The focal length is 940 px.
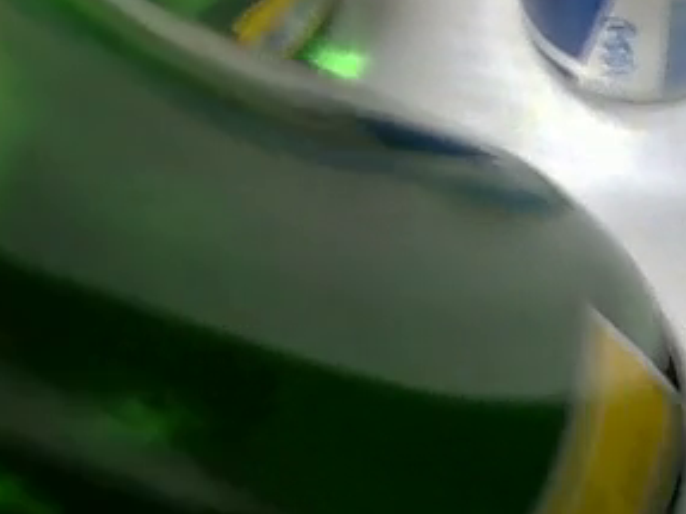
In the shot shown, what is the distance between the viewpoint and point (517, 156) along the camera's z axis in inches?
7.49

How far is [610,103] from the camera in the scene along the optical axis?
188 mm

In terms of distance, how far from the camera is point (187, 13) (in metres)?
0.163

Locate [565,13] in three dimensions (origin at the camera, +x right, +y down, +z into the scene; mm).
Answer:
(39, -43, 159)

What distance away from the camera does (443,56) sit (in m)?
0.201

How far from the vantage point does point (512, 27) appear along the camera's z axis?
0.198m

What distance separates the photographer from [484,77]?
19.7 centimetres

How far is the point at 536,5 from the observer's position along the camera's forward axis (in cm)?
16.7

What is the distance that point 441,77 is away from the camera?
0.656 feet

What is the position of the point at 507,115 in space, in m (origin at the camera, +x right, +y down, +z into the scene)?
(0.035, -0.030, 0.194)

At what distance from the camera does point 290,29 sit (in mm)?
185

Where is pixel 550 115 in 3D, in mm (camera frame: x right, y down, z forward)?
(43, -29, 191)
